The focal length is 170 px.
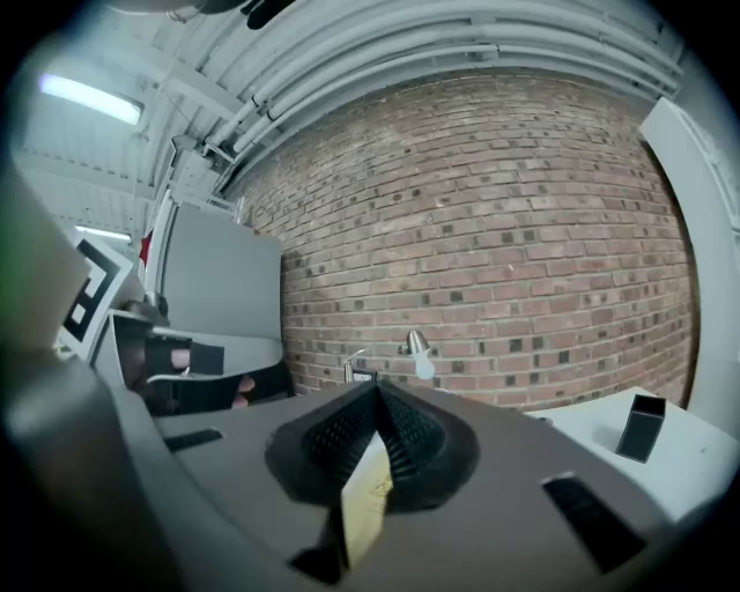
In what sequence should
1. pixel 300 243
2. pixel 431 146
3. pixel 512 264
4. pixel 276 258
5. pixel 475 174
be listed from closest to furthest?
pixel 512 264 < pixel 475 174 < pixel 431 146 < pixel 276 258 < pixel 300 243

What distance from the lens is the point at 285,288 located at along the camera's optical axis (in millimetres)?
855

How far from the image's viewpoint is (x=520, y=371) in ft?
1.427

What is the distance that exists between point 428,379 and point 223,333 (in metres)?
0.743

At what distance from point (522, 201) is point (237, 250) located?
1071 mm

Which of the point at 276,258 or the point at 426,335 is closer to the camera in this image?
the point at 426,335

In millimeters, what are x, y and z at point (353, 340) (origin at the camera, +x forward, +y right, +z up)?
(674, -90, -181)

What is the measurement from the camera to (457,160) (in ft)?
1.801

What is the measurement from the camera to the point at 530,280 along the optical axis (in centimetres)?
44.5

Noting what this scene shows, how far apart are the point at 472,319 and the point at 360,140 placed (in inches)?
39.42

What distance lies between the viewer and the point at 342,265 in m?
0.717

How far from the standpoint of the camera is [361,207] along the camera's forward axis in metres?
0.703

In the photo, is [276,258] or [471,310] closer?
[471,310]

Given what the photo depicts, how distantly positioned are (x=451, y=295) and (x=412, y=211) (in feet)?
1.124

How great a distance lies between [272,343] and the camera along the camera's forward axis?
0.665 metres

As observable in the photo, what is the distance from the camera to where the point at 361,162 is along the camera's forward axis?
2.377ft

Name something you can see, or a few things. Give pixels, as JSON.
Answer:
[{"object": "tan book", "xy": [368, 501]}]

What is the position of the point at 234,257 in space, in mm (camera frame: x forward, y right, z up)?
(563, -552, 147)
